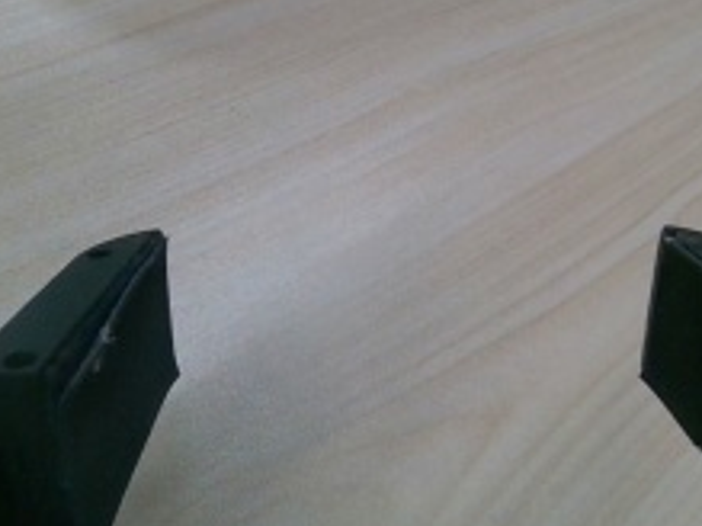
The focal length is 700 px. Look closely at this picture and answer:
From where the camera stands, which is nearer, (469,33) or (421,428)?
(421,428)

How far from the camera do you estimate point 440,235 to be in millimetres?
165

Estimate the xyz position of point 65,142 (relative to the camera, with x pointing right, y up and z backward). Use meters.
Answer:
(-0.062, 0.026, -0.150)

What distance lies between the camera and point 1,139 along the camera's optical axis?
14.7 centimetres

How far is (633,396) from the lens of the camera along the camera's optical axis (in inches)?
6.26

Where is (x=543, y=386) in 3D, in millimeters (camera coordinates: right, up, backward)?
(42, -27, -154)

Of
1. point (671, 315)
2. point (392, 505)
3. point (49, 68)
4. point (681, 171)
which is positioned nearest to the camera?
point (671, 315)

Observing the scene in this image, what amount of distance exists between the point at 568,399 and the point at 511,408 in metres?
0.014

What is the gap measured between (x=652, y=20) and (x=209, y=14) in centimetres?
14.1

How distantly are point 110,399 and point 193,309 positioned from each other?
0.064 metres

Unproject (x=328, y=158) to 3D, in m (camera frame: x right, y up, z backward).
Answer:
(-0.005, 0.025, -0.166)

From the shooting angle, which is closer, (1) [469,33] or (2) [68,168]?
(2) [68,168]

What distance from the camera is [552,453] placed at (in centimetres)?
14.8

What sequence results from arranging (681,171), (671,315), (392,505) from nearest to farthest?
(671,315) < (392,505) < (681,171)

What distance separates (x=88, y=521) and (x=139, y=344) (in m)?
0.022

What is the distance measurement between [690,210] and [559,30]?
6.6 cm

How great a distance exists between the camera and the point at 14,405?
6.5cm

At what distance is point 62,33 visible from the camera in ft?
0.532

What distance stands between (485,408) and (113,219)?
8.8cm

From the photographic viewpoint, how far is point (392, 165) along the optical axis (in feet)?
0.556

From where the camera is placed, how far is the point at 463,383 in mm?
150

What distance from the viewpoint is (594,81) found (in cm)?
20.1

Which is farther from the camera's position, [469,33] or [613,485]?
[469,33]
